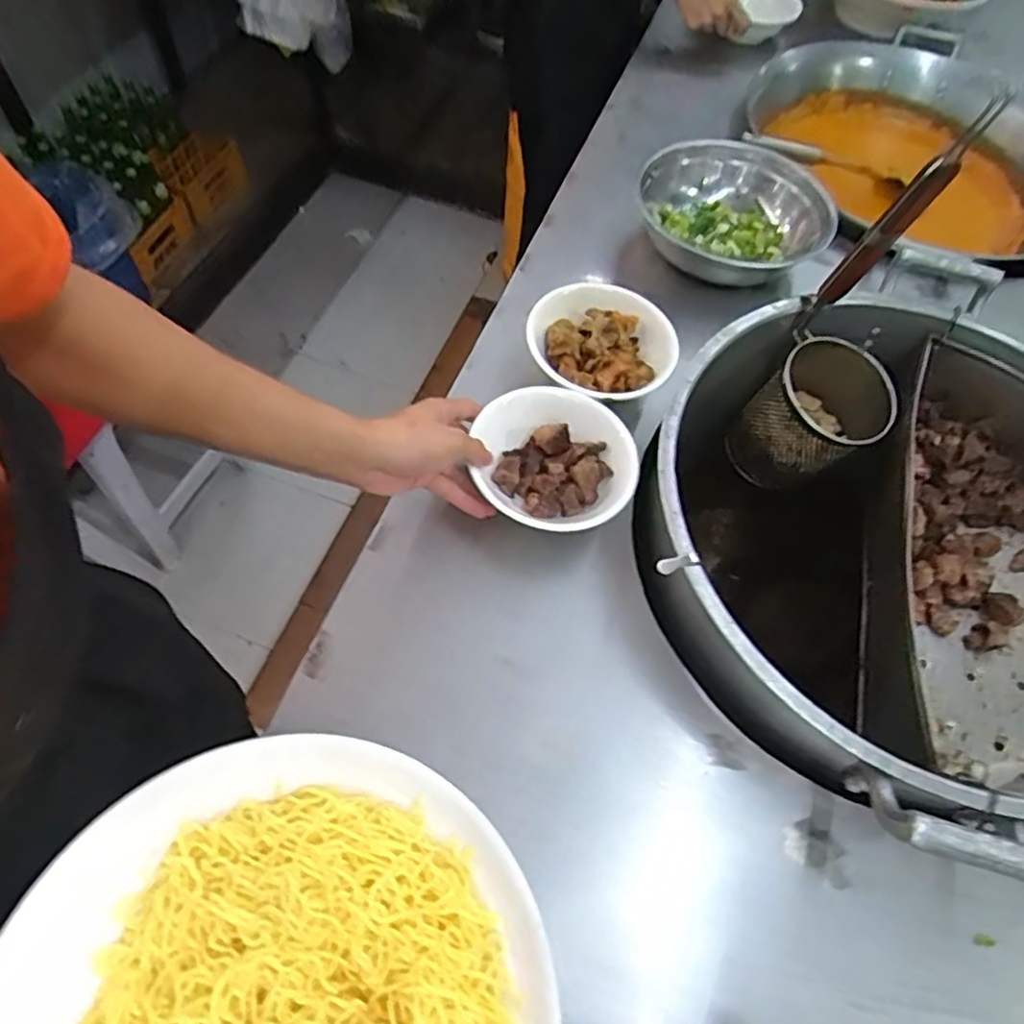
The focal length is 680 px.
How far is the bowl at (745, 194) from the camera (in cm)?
79.6
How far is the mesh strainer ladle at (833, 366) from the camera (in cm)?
63.0
